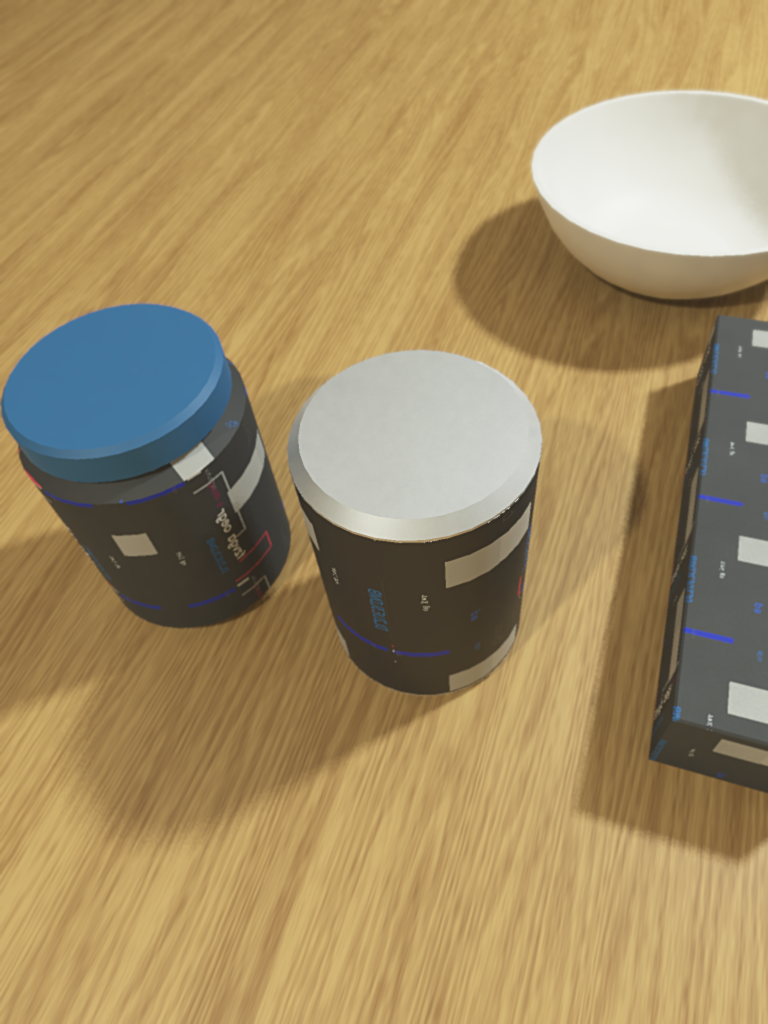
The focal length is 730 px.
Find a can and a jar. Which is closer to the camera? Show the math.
Can: at (420, 513), depth ≈ 19.0 cm
Jar: at (152, 461), depth ≈ 22.4 cm
Compare the depths: 19.0 < 22.4
Answer: can
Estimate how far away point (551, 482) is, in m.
0.33
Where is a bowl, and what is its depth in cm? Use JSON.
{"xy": [662, 191], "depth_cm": 44.4}
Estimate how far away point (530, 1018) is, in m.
0.21
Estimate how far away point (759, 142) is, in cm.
41.8
